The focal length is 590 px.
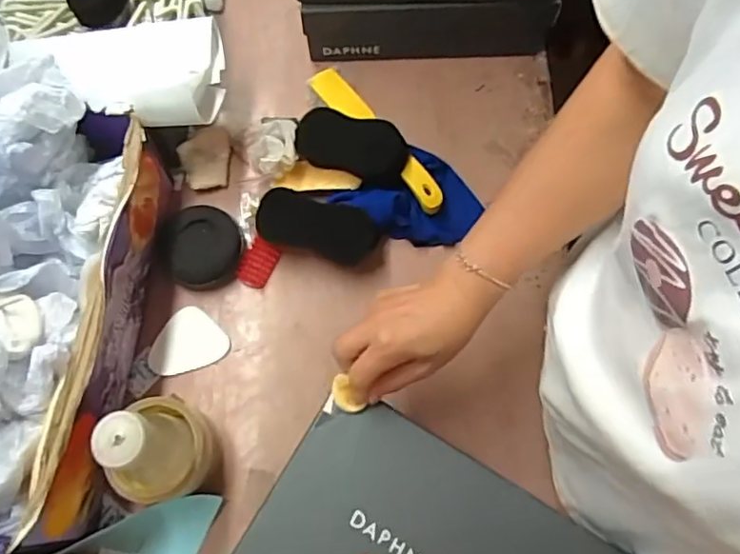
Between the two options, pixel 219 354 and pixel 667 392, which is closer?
pixel 667 392

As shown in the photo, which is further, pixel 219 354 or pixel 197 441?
pixel 219 354

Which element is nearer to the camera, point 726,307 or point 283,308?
point 726,307

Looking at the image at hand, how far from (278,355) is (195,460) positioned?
0.14 metres

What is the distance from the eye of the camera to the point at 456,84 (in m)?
0.75

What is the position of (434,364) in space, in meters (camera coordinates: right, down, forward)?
(0.050, 0.068, 0.489)

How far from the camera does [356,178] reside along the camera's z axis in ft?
2.19

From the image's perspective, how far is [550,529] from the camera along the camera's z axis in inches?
19.25

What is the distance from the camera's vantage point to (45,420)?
18.34 inches

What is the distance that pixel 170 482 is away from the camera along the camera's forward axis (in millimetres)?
511

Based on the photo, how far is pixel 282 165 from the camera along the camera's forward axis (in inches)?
25.82

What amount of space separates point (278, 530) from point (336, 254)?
272 millimetres

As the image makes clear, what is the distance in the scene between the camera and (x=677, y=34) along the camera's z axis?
31.7cm

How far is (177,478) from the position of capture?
0.51 meters

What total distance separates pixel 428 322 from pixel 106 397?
31.6 centimetres

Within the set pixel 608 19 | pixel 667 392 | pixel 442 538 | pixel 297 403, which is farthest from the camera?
pixel 297 403

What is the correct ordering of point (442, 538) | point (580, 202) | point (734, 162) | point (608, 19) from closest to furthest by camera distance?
point (734, 162), point (608, 19), point (580, 202), point (442, 538)

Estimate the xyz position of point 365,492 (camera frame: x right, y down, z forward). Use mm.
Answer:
(-6, 173, 499)

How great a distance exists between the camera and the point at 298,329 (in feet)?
2.10

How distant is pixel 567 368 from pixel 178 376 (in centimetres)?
38.8

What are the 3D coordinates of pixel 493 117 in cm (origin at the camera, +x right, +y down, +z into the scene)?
(14.8, -19.6, 72.5)

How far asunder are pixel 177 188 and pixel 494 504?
0.48 m

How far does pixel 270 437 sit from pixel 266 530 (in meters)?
0.12
